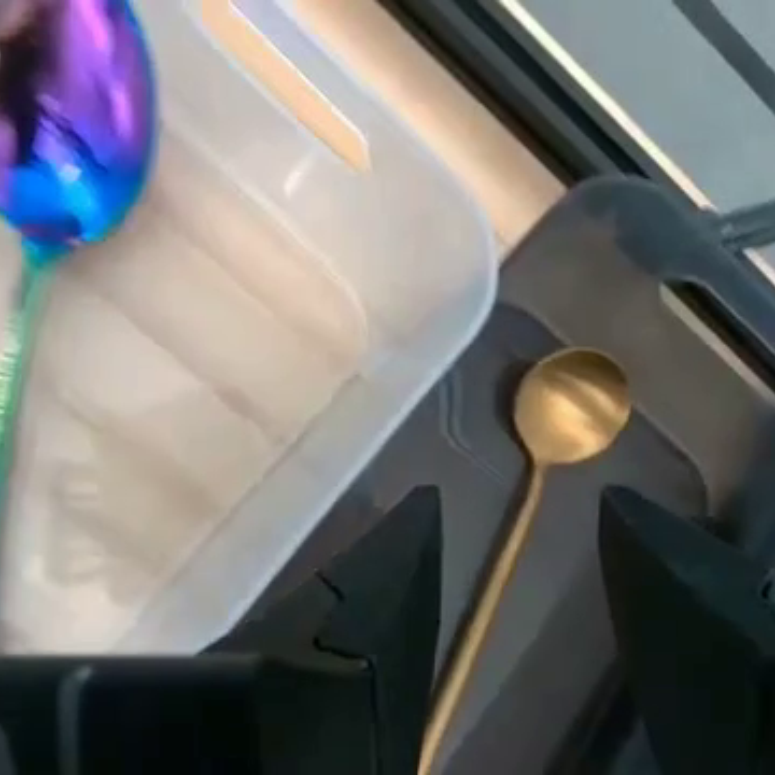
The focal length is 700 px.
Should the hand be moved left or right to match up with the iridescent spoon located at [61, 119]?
Should be left.
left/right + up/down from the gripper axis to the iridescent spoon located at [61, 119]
Go 10.3cm to the left and 5.8cm up.
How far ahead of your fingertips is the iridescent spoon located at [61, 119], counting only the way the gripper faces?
7.5cm in the pointing direction.
